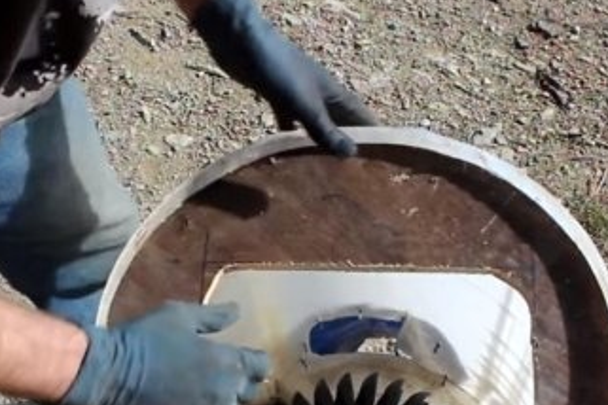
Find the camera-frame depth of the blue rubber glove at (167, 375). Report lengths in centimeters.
about 215 centimetres

